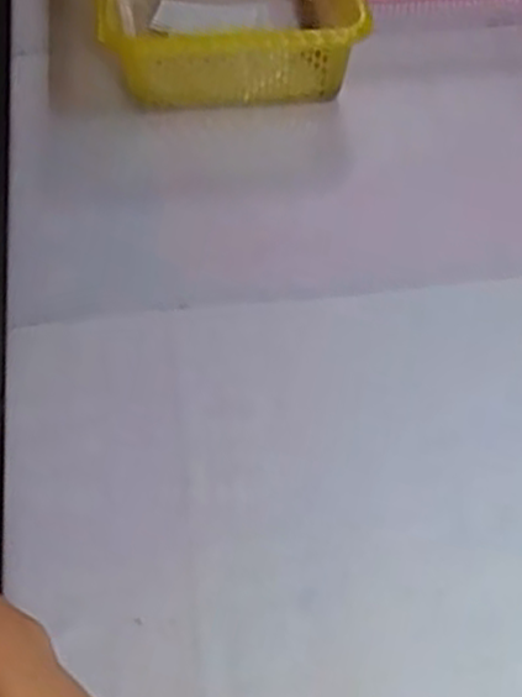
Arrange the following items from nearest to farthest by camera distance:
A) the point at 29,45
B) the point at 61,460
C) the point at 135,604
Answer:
1. the point at 135,604
2. the point at 61,460
3. the point at 29,45

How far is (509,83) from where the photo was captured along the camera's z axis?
100.8cm

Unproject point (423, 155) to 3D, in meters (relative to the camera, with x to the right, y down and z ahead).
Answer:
(0.162, -0.189, 0.944)

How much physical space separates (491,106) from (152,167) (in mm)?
357

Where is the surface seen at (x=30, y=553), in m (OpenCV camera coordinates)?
(-0.167, 0.149, 0.668)

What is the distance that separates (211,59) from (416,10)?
27.4cm

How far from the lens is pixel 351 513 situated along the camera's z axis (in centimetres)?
68.1

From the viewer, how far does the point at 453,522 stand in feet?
2.23

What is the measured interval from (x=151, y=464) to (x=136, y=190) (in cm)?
28.2

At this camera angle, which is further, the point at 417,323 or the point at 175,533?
the point at 417,323

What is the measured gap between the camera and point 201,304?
817 millimetres

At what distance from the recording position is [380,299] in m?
0.82

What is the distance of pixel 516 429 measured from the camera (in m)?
0.73

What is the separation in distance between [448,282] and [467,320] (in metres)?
0.05

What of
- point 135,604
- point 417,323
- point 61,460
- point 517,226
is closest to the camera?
point 135,604

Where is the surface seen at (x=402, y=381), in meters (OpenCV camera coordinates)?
(0.117, 0.028, 0.760)

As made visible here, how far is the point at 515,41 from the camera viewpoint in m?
1.04

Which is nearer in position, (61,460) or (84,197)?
(61,460)

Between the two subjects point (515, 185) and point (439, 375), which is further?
point (515, 185)

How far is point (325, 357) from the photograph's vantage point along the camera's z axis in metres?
0.77

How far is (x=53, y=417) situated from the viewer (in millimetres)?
744

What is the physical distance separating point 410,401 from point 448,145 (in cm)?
32.5

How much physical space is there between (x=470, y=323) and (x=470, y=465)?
14.9cm
